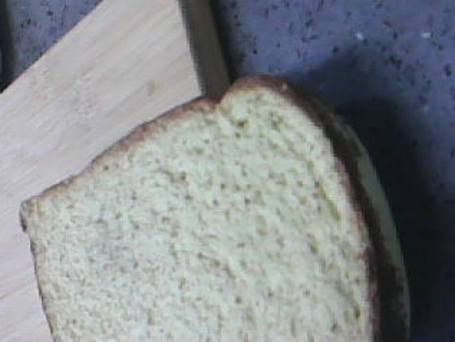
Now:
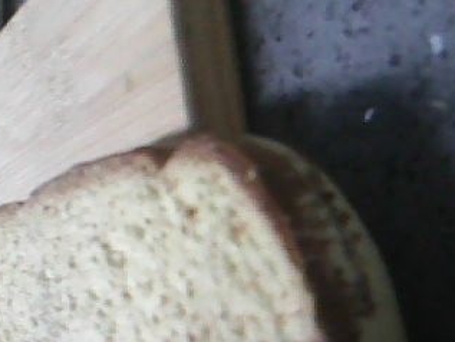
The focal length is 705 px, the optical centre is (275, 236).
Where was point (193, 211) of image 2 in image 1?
[243, 122]
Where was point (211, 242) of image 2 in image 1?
[259, 135]
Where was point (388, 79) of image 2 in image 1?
[332, 61]
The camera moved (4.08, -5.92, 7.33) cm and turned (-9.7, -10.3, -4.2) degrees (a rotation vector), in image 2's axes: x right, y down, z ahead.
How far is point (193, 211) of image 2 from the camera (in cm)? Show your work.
Same point in image 1: (243, 122)
Lens distortion: small
Corrected for the turn = (243, 122) rotated by (9.7, 10.3, 4.2) degrees = (385, -4)
Disparity in y = -4 - 211 = -215 px
Pixels from centre = -4 - 236 = -240 px
Depth = (focal length * move down - pixels from centre * move ahead) / disparity = (705 * (-5.92) - (-240) * 7.33) / (-215) = (-4173.6 - (-1759.2)) / (-215) = -2414.4 / (-215) = 11.2 cm
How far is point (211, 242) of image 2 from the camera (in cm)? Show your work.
Same point in image 1: (259, 135)
Lens distortion: small
Corrected for the turn = (259, 135) rotated by (9.7, 10.3, 4.2) degrees = (401, 10)
Disparity in y = 10 - 242 = -232 px
Pixels from centre = 10 - 236 = -226 px
Depth = (focal length * move down - pixels from centre * move ahead) / disparity = (705 * (-5.92) - (-226) * 7.33) / (-232) = (-4173.6 - (-1656.58)) / (-232) = -2517.02 / (-232) = 10.8 cm
